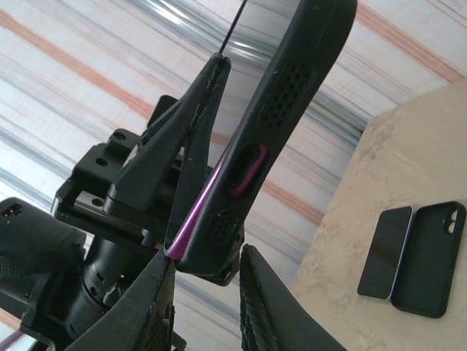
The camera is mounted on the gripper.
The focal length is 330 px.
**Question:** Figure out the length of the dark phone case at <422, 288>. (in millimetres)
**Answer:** 149 millimetres

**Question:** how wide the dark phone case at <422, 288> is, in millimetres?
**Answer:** 70 millimetres

